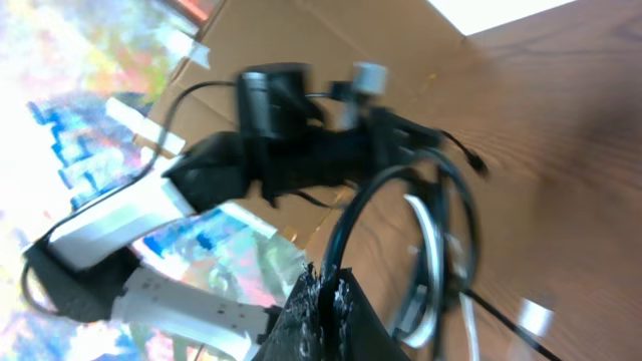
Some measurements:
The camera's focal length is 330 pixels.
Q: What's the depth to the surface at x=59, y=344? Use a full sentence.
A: In this image, the depth of the surface at x=59, y=344 is roughly 1031 mm.
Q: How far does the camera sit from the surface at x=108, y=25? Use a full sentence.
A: From the viewpoint of this photo, the surface at x=108, y=25 is 844 mm away.
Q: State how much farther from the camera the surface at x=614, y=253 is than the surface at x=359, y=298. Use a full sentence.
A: The depth of the surface at x=614, y=253 exceeds that of the surface at x=359, y=298 by 228 mm.
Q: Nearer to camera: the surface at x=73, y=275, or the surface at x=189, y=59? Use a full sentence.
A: From the camera's viewpoint, the closer of the surface at x=73, y=275 and the surface at x=189, y=59 is the surface at x=73, y=275.
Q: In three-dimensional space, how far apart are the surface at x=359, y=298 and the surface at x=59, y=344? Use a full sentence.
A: As the crow flies, the surface at x=359, y=298 to the surface at x=59, y=344 is 1365 mm.
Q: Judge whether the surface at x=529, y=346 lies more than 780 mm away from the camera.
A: No
